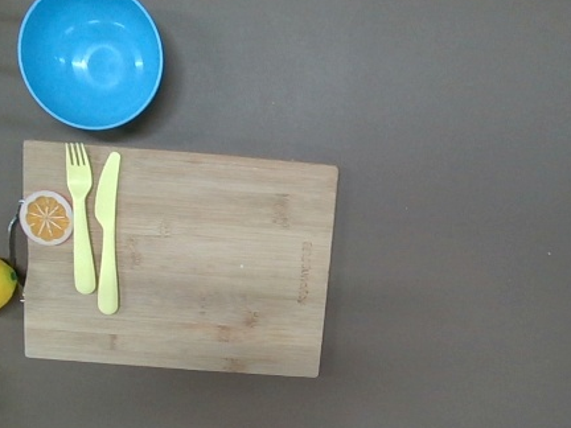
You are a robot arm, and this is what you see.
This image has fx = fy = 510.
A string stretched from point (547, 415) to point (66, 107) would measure sixty-four centimetres.
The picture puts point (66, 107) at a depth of fifty-one centimetres.
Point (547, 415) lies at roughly fifty-nine centimetres from the camera.
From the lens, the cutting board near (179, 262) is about fifty-five centimetres away.
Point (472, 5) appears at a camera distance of fifty-five centimetres.
